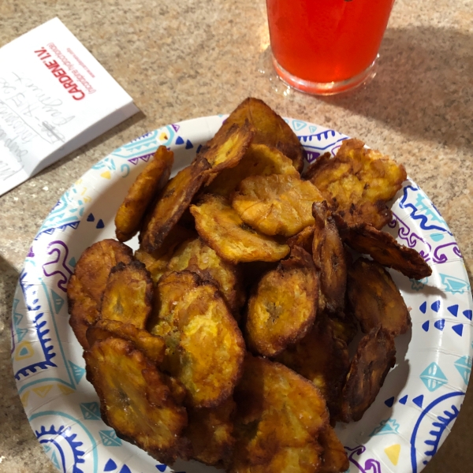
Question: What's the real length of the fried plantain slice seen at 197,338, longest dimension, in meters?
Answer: 0.069

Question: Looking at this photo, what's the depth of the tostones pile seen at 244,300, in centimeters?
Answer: 35.1

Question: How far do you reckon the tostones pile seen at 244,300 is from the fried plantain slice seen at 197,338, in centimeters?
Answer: 3.8

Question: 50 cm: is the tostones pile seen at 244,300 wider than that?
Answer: no

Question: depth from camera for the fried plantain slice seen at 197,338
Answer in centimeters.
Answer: 32.7

